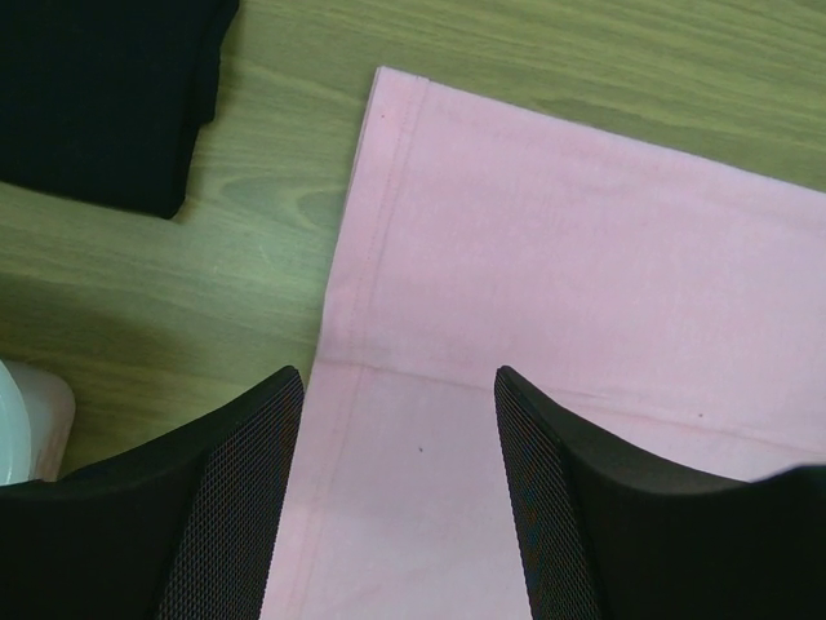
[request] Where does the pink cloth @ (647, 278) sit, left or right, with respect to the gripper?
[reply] right
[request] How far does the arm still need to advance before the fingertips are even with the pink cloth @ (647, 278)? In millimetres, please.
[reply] 97 mm
